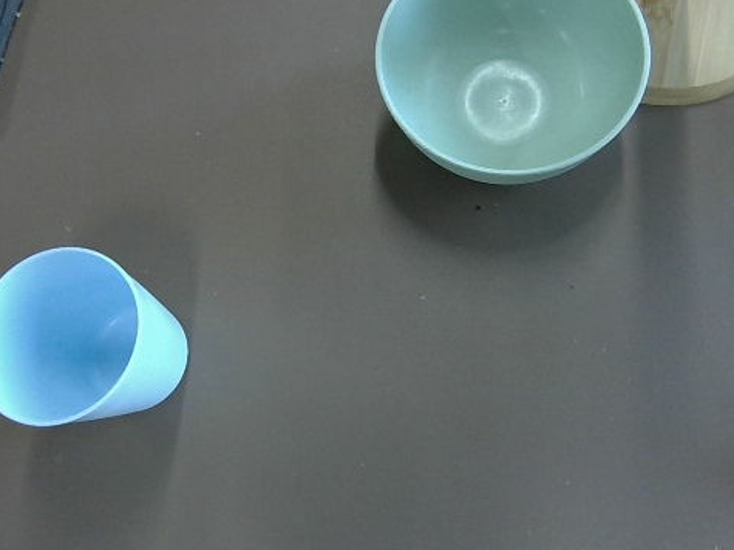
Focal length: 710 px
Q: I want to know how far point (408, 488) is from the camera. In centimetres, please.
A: 35.6 cm
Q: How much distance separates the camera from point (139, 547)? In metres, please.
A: 0.367 m
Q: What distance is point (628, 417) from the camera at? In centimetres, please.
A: 35.1 cm
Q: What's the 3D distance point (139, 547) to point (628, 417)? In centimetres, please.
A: 25.0 cm
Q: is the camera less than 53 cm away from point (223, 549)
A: yep
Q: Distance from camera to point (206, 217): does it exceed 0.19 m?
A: yep
